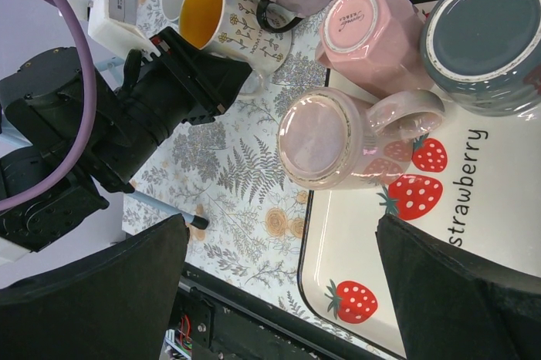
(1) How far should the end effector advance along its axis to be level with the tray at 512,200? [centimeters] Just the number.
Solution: 8.3
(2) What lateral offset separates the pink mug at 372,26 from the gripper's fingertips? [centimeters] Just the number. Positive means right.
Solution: 6.6
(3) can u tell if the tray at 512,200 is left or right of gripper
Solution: right
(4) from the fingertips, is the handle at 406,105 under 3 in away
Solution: No.
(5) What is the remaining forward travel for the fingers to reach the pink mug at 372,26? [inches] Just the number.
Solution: 6.3
